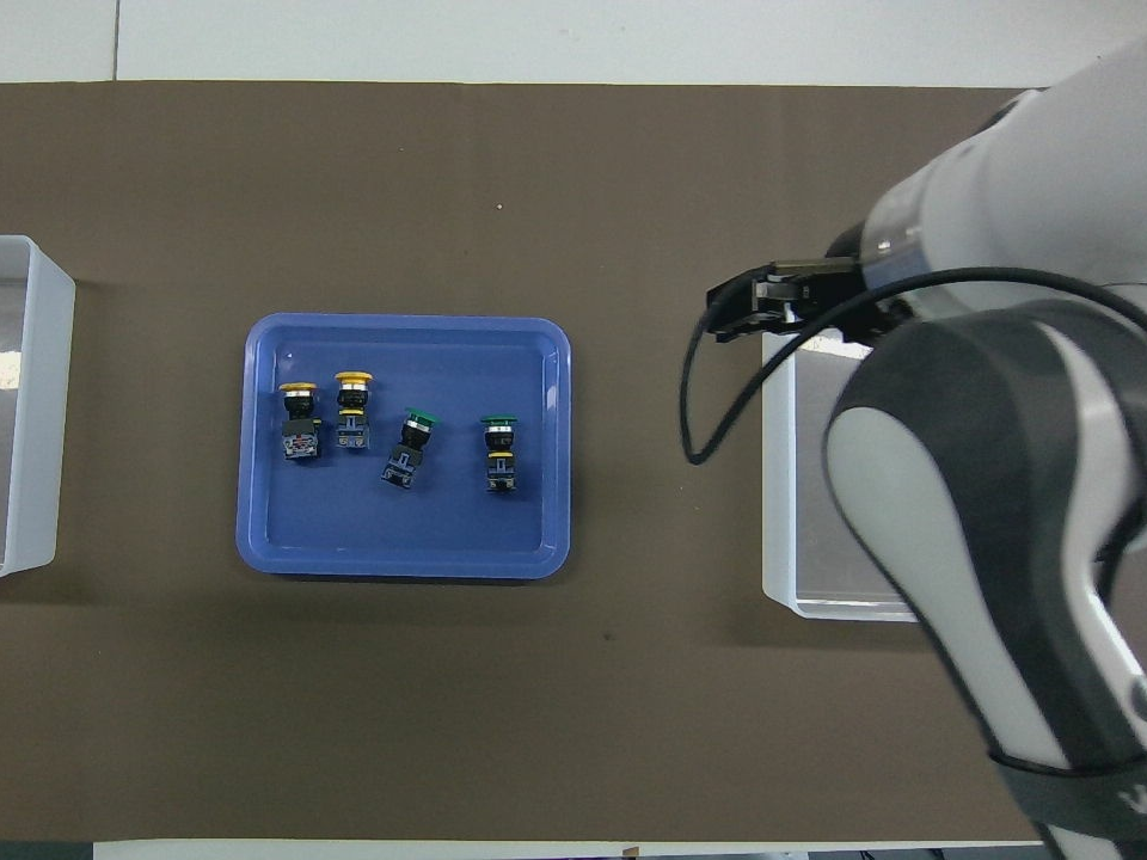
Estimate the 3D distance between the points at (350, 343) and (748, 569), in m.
0.474
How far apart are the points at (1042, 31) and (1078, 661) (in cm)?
95.3
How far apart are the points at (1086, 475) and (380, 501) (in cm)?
65.4
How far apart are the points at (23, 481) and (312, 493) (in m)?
0.268
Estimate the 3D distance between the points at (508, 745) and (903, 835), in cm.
40.2
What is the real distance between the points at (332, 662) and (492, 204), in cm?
51.0
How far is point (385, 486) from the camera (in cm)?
84.1
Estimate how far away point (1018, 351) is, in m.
0.268
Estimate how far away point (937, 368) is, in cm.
27.5
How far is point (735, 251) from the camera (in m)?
0.877
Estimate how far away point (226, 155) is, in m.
0.887
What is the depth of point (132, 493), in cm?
84.8
